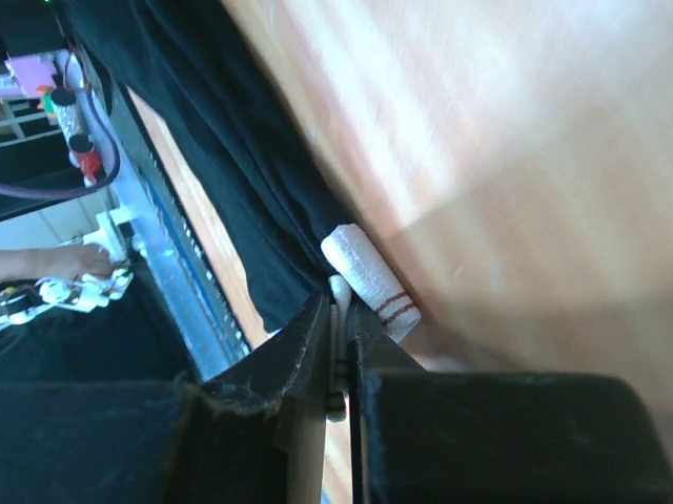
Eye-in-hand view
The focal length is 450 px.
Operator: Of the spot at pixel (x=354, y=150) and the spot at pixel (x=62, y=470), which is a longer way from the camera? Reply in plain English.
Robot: The spot at pixel (x=354, y=150).
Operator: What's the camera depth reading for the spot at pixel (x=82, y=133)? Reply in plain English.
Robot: I'd say 79.4 centimetres.
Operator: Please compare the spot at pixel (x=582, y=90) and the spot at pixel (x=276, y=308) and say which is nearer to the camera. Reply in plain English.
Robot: Should be the spot at pixel (x=582, y=90).
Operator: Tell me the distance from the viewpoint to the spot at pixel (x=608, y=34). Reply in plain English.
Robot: It's roughly 5.8 centimetres from the lens.
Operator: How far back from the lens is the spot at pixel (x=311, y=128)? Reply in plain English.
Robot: Roughly 13.9 centimetres from the viewpoint.
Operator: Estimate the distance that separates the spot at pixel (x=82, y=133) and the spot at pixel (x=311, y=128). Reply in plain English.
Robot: About 80.0 centimetres, straight-line.
